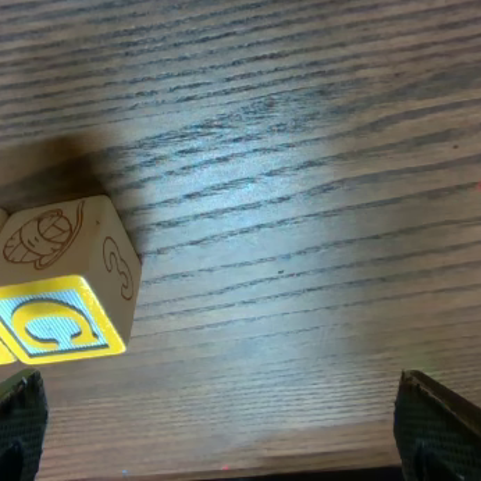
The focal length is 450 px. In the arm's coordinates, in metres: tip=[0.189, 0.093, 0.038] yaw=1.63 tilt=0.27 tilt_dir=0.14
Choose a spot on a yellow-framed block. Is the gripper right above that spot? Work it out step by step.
Yellow-framed block: pixel (47, 319)
Where the gripper would land: (215, 240)
Offset right in the picture ≈ -0.040 m
Offset up in the picture ≈ 0.002 m
Picture right, in the arm's axes = (cos(yaw), sin(yaw)) = (cos(1.63), sin(1.63)) = (-0.059, 0.998)
Picture up, in the arm's axes = (-sin(yaw), cos(yaw)) = (-0.998, -0.059)
Move = offset right × picture right + offset up × picture up = -0.040 × (-0.059, 0.998) + 0.002 × (-0.998, -0.059) = (0.000, -0.040) m
New position = tip + move = (0.189, 0.093) + (0.000, -0.040) = (0.189, 0.053) m
Length of the move = √(0.000² + (-0.040)²) = 0.040 m
Lined up (within 0.02 m)? 0.040 ≥ 0.02, so no
